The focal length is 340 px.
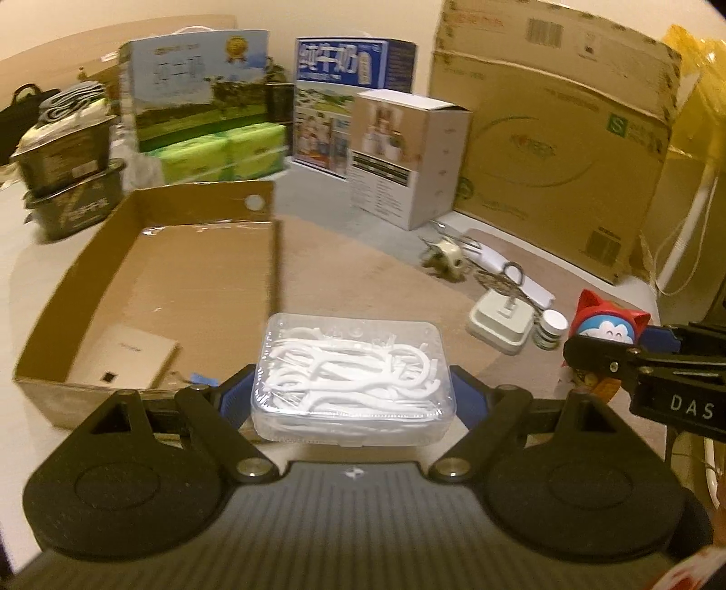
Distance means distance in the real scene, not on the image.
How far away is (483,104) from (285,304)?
417 millimetres

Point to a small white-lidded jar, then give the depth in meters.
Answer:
(550, 328), 0.303 meters

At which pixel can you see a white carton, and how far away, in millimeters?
(411, 157), 427 millimeters

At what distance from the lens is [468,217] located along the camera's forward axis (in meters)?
0.55

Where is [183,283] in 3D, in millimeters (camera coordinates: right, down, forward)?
(-192, -4, 348)

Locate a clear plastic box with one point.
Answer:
[353, 373]

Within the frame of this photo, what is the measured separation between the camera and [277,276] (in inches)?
14.88

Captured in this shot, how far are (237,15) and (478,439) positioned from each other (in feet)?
6.93

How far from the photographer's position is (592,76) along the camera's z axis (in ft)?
1.02

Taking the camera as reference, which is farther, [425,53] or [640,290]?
[425,53]

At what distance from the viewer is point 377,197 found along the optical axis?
50.0 centimetres

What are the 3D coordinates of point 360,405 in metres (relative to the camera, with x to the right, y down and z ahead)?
(0.003, 0.045, 0.123)

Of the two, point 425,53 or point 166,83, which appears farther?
point 425,53

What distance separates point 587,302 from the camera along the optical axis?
0.574 feet

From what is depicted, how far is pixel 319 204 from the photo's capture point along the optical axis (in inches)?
21.01

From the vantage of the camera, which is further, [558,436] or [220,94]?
[220,94]

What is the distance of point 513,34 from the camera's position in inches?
13.99

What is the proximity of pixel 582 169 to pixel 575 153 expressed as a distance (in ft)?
0.08

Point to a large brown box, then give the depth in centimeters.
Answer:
(554, 136), 39.4 centimeters

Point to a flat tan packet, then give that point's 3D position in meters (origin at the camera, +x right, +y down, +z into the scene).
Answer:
(123,359), at (-0.204, 0.064, 0.245)

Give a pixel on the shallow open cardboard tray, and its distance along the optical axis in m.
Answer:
(150,291), 0.331 m

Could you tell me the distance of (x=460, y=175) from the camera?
20.85 inches

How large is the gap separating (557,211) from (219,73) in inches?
24.17
